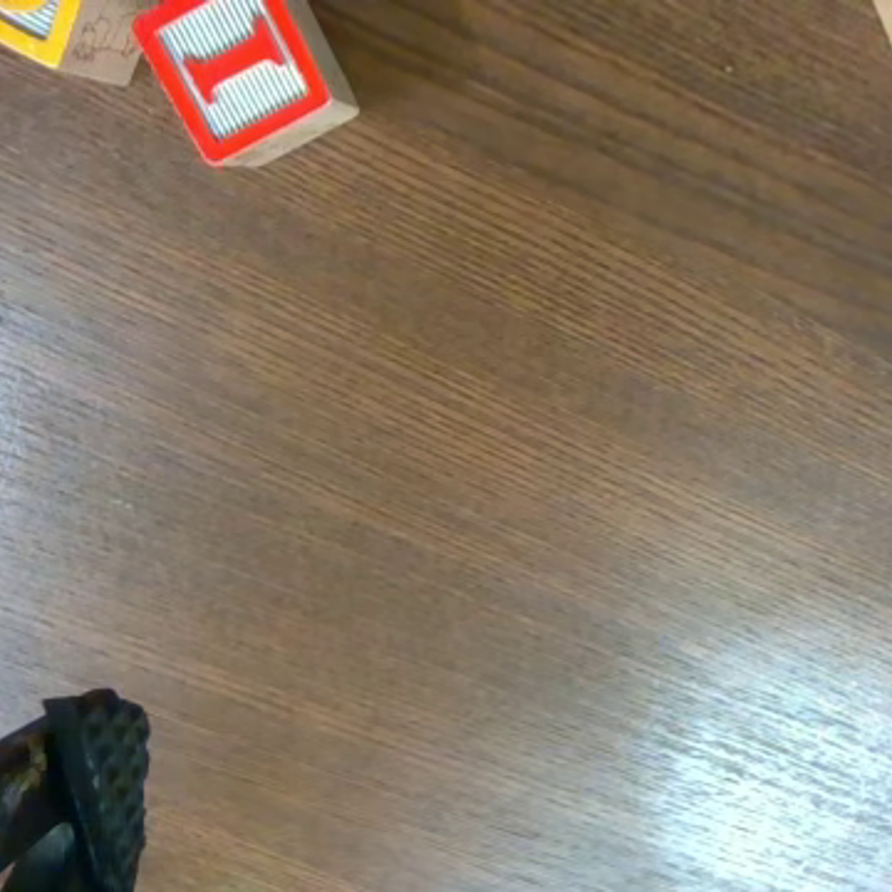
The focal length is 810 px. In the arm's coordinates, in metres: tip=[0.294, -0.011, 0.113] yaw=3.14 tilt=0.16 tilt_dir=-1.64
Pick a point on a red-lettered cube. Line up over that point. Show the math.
Red-lettered cube: pixel (246, 78)
Going straight down, the gripper lands at: (534, 440)
Error right in the image ≈ -0.057 m
Error up in the image ≈ 0.084 m
Image right, in the arm's axes = (cos(yaw), sin(yaw)) = (cos(3.14), sin(3.14)) = (-1.000, 0.002)
Image up, in the arm's axes = (-sin(yaw), cos(yaw)) = (-0.002, -1.000)
Move = error right × image right + error up × image up = -0.057 × (-1.000, 0.002) + 0.084 × (-0.002, -1.000) = (0.057, -0.084) m
New position = tip + move = (0.294, -0.011) + (0.057, -0.084) = (0.351, -0.095) m
Length of the move = √(0.057² + (-0.084)²) = 0.102 m
Lined up already (within 0.02 m)? 0.102 ≥ 0.02, so no
